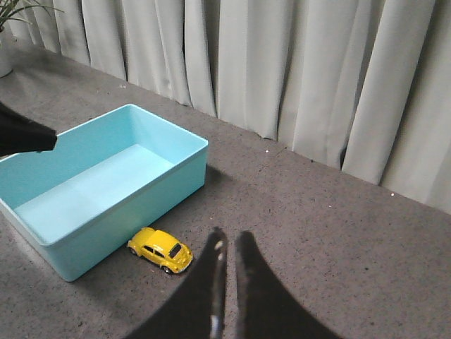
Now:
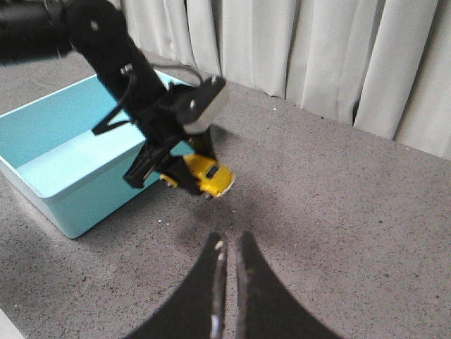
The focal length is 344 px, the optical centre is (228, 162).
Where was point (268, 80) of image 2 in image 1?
[261, 123]
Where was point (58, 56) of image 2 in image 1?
moved
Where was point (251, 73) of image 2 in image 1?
[245, 116]
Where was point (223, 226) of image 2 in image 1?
hidden
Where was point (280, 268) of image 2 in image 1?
hidden
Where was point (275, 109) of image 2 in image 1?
[267, 151]
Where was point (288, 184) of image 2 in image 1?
[279, 228]
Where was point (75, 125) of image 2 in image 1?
[74, 165]
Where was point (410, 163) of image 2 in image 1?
[394, 209]
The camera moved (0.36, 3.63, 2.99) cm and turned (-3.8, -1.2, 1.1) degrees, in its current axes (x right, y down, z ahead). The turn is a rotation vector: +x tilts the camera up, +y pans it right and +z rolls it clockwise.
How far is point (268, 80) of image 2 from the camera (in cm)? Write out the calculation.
Same point in image 1: (261, 123)
Lens distortion: small
With the camera's turn undone = (261, 123) rotated by (3.8, 1.2, -1.1) degrees = (268, 99)
Shift in y = 99 - 80 = 19 px
Pixels from centre = 99 - 162 = -63 px
Depth = (focal length * move down - pixels from centre * move ahead) / shift = (344 * 3.63 - (-63) * 2.99) / 19 = (1248.72 - (-188.37)) / 19 = 1437.09 / 19 = 75.6 cm
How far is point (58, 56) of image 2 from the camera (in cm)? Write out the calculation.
Same point in image 1: it moved, so can't triangulate
Estimated depth: about 33.1 cm
